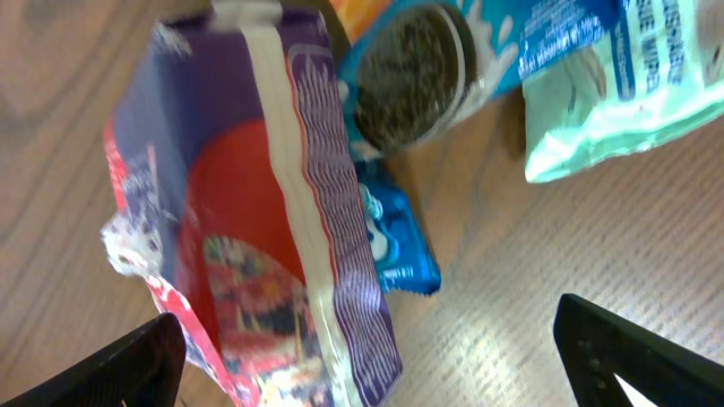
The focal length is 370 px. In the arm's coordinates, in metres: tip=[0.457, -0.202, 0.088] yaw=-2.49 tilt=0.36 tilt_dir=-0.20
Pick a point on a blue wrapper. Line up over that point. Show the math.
Blue wrapper: pixel (408, 271)
Going straight down, the gripper lands at: (372, 307)
Offset right in the image ≈ 0.004 m
Offset up in the image ≈ -0.009 m, after correcting for the viewing angle (in raw pixels, the point is above the landing spot)
Image right, in the arm's axes = (cos(yaw), sin(yaw)) = (cos(-2.49), sin(-2.49)) = (-0.795, -0.606)
Image up, in the arm's axes = (-sin(yaw), cos(yaw)) = (0.606, -0.795)
Move = offset right × image right + offset up × image up = 0.004 × (-0.795, -0.606) + (-0.009) × (0.606, -0.795) = (-0.009, 0.005) m
New position = tip + move = (0.457, -0.202) + (-0.009, 0.005) = (0.448, -0.197) m
Distance to move = √((-0.009)² + 0.005²) = 0.010 m
Lined up already (within 0.02 m)? 0.010 < 0.02, so yes
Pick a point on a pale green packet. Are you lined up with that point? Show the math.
Pale green packet: pixel (631, 92)
Going straight down, the gripper lands at: (372, 307)
Offset right in the image ≈ 0.077 m
Offset up in the image ≈ 0.066 m
Image right, in the arm's axes = (cos(yaw), sin(yaw)) = (cos(-2.49), sin(-2.49)) = (-0.795, -0.606)
Image up, in the arm's axes = (-sin(yaw), cos(yaw)) = (0.606, -0.795)
Move = offset right × image right + offset up × image up = 0.077 × (-0.795, -0.606) + 0.066 × (0.606, -0.795) = (-0.021, -0.099) m
New position = tip + move = (0.457, -0.202) + (-0.021, -0.099) = (0.436, -0.301) m
Distance to move = √((-0.021)² + (-0.099)²) = 0.101 m
Lined up (within 0.02 m)? 0.101 ≥ 0.02, so no
